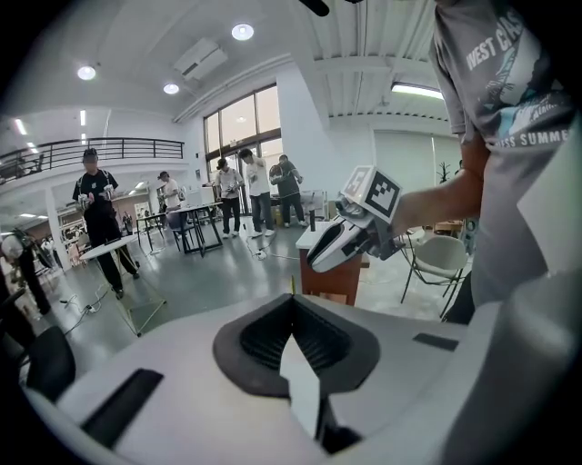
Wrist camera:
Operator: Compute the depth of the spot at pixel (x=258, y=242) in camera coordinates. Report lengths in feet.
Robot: 7.7
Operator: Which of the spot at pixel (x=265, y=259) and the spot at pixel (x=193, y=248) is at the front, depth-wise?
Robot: spot at pixel (x=265, y=259)
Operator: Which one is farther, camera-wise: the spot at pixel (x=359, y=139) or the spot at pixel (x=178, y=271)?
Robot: spot at pixel (x=359, y=139)
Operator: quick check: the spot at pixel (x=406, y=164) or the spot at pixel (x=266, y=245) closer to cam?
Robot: spot at pixel (x=266, y=245)
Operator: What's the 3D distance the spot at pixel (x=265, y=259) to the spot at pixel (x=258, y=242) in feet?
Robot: 2.0
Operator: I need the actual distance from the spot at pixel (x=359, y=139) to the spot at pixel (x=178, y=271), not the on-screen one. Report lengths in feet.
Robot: 14.5
